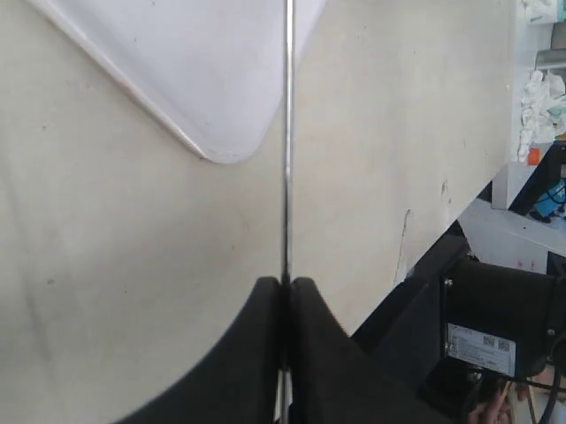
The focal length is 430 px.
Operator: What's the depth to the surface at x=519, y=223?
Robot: 1.454 metres
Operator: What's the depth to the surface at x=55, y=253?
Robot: 0.145 metres
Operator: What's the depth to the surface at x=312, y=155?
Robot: 0.265 metres
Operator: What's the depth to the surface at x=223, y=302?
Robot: 0.211 metres
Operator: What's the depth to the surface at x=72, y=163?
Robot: 0.147 metres
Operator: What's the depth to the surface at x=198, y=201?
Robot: 0.194 metres
